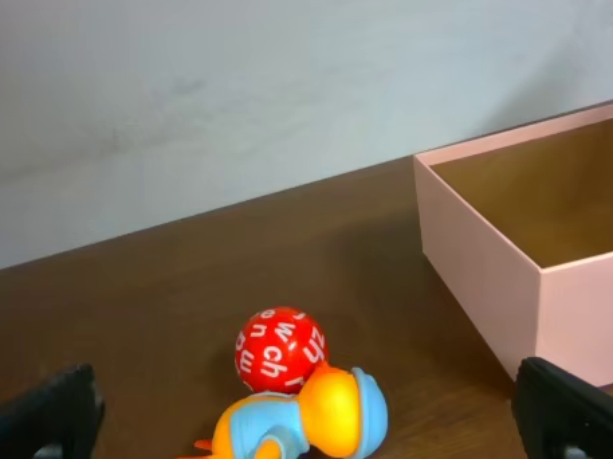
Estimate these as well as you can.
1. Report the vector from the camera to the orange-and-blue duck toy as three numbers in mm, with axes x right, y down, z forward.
[11, 106, 245]
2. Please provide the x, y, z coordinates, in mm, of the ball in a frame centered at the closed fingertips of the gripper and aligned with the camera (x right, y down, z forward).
[-19, 45, 192]
